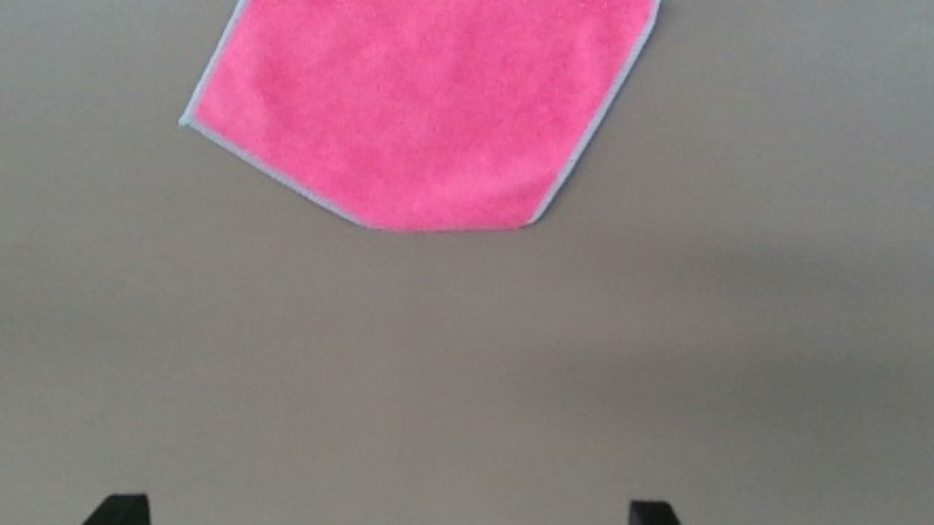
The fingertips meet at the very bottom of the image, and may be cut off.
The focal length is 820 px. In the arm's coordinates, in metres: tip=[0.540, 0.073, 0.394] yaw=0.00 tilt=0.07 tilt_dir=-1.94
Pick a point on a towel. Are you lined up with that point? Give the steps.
Towel: at (429, 49)
Spot straight below the gripper: (444, 202)
Error right in the image: about -0.009 m
Error up in the image: about 0.102 m
Image right, in the arm's axes = (cos(yaw), sin(yaw)) = (cos(0.00), sin(0.00)) = (1.000, 0.000)
Image up, in the arm's axes = (-sin(yaw), cos(yaw)) = (0.000, 1.000)
Move = error right * image right + error up * image up = -0.009 * (1.000, 0.000) + 0.102 * (0.000, 1.000) = (-0.009, 0.102) m
New position = tip + move = (0.540, 0.073) + (-0.009, 0.102) = (0.531, 0.175) m
Length of the move = sqrt((-0.009)^2 + 0.102^2) = 0.102 m
Lined up (within 0.02 m)? 0.102 >= 0.02, so no
